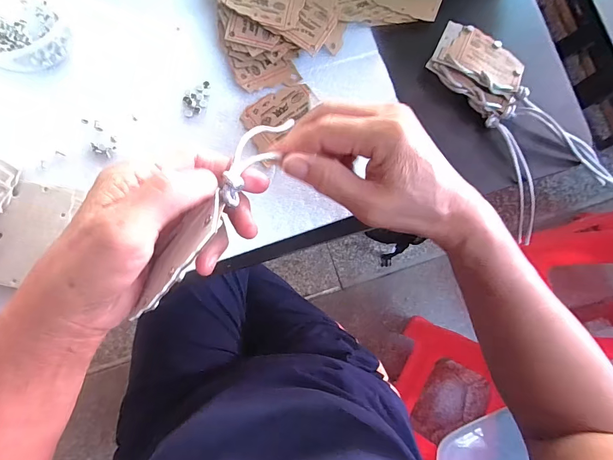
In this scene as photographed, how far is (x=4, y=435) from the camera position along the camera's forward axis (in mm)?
188

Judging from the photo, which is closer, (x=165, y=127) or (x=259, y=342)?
(x=165, y=127)

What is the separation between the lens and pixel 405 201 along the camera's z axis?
22.1cm

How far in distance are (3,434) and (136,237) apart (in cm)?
14.2

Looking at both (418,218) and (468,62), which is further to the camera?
(468,62)

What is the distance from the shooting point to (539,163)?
14.71 inches

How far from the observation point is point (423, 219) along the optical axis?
0.227 meters

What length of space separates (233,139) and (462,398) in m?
1.045

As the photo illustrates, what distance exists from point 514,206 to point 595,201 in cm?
32.2

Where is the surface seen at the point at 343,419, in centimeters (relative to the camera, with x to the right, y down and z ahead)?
(3.1, 16.2, 29.8)

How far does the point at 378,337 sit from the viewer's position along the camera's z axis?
3.450ft

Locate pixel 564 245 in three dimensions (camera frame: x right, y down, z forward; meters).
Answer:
(0.651, 0.042, 0.923)

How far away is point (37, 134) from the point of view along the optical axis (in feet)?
0.993

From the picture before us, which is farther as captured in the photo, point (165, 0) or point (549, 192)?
point (549, 192)

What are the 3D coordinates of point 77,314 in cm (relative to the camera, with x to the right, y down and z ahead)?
(-11.4, 4.2, 17.2)

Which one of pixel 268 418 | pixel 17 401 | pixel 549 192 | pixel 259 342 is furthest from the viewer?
pixel 549 192

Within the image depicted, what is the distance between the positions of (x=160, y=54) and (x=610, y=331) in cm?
146.4

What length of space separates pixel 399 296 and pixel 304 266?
11.92 inches

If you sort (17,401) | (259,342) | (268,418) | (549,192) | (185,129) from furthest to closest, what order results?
1. (549,192)
2. (259,342)
3. (185,129)
4. (268,418)
5. (17,401)

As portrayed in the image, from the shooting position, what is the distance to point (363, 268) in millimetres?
1096

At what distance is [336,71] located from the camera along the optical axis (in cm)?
34.8

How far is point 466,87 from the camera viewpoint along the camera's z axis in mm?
350

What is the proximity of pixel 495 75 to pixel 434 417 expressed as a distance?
98.0 cm
